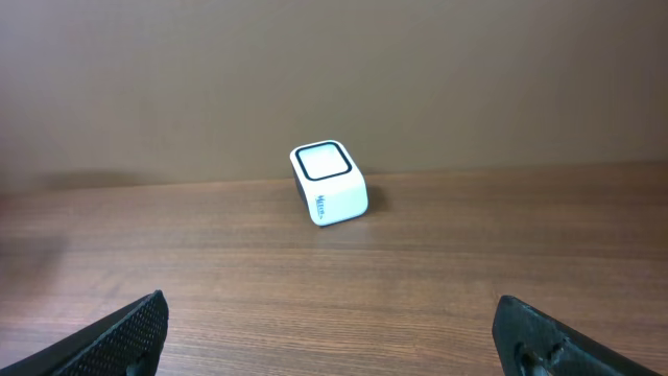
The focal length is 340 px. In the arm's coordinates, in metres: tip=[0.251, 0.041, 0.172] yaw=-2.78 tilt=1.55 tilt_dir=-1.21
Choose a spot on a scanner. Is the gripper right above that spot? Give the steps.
Scanner: pixel (328, 183)
Where the gripper would land: below the picture
Gap right in the picture ≈ -0.020 m
Gap up in the picture ≈ 0.370 m
Picture right, in the arm's axes = (cos(yaw), sin(yaw)) = (cos(-2.78), sin(-2.78)) = (-0.935, -0.354)
Picture up, in the arm's axes = (-sin(yaw), cos(yaw)) = (0.354, -0.935)
Move = gap right × picture right + gap up × picture up = -0.020 × (-0.935, -0.354) + 0.370 × (0.354, -0.935) = (0.150, -0.339) m
New position = tip + move = (0.251, 0.041) + (0.150, -0.339) = (0.401, -0.298) m
Length of the move = √(0.150² + (-0.339)²) = 0.371 m
Lined up (within 0.02 m)? 0.371 ≥ 0.02, so no
